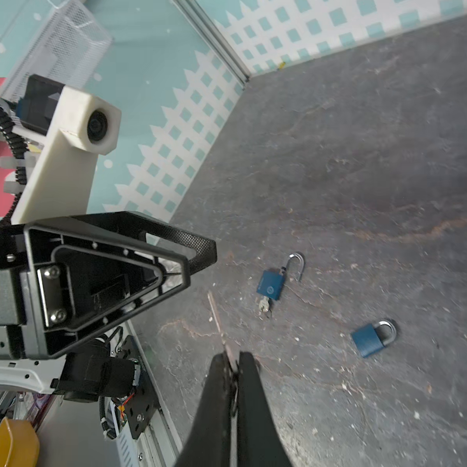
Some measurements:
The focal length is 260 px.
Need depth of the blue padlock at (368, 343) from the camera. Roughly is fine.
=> 27 cm
